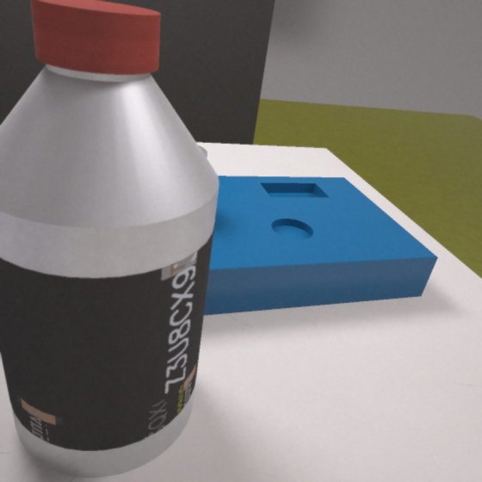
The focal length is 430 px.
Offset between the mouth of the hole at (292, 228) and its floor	0.005 m
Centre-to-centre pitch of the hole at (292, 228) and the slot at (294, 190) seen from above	0.059 m
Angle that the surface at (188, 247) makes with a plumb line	0 degrees
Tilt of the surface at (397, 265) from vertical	0 degrees
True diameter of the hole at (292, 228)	0.026 m
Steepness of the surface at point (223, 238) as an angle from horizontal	0 degrees
